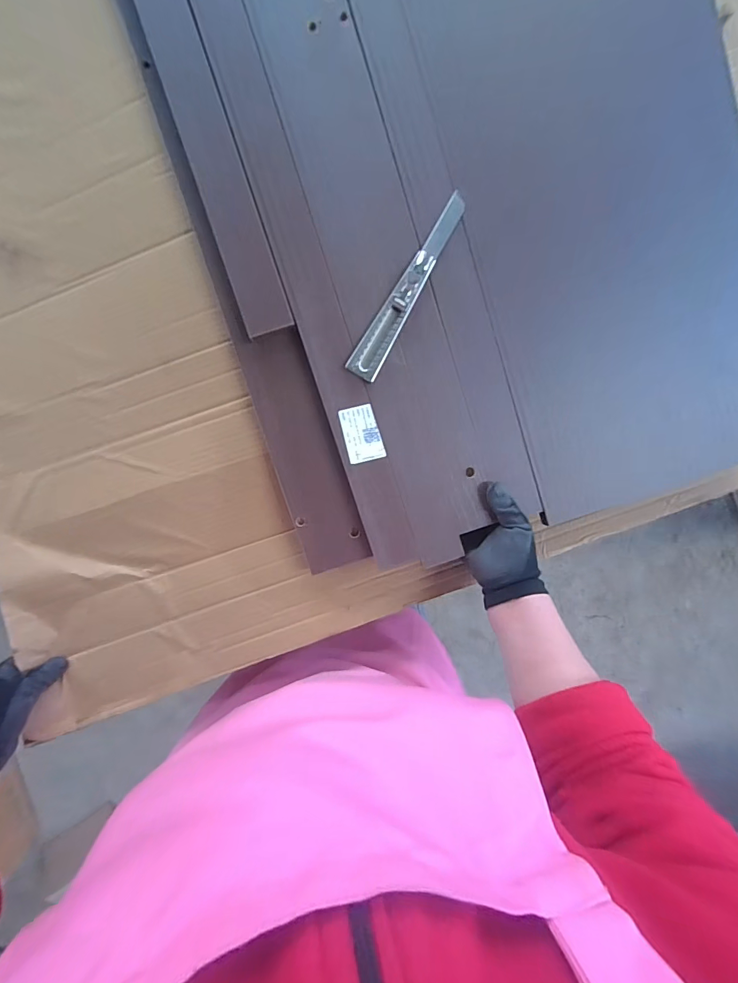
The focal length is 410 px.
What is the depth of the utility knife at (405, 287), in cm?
42.5
